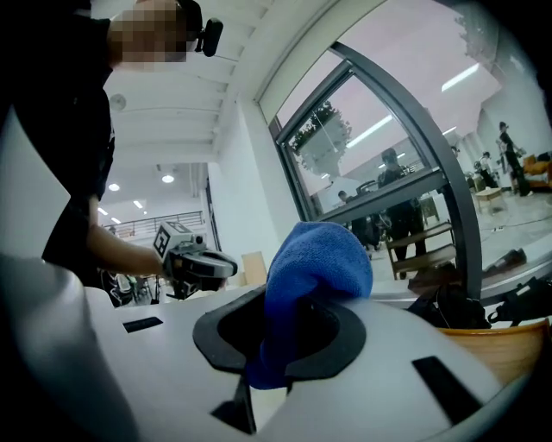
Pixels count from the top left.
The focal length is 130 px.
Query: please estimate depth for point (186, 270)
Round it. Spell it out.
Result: twenty-two centimetres
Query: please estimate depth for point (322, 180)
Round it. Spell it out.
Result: ninety centimetres
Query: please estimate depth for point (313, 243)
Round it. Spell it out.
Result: eight centimetres
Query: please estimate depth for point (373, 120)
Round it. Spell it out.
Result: fifty-five centimetres
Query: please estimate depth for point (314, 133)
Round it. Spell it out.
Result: eighty-seven centimetres
